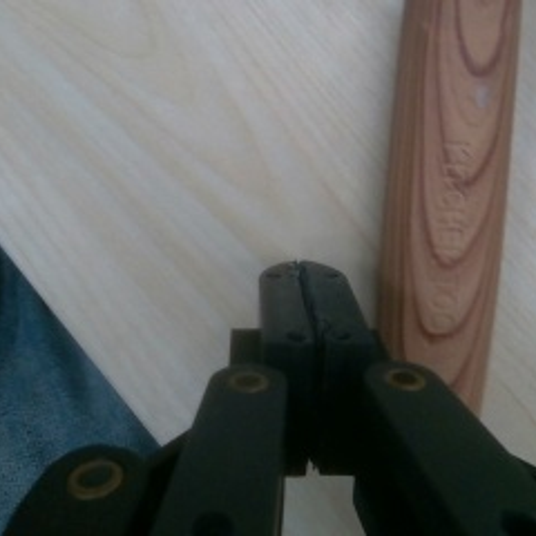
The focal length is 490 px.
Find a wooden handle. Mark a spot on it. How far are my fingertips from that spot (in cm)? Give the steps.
Where the fingertips would meet: pixel (291, 305), depth: about 11.2 cm
Wooden handle: pixel (454, 108), depth: about 8.9 cm
Ahead = object depth - fingertip depth = 8.9 - 11.2 = -2.3 cm
Right of the fingertips: about 2.8 cm
Down from the fingertips: about -3.8 cm
Total distance = sqrt(ahead^2 + right^2 + down^2) = sqrt((-2.3)^2 + 2.8^2 + (-3.8)^2) = 5.3 cm
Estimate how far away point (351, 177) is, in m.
0.114
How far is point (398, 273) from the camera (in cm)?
9.6
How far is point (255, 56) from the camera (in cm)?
11.5
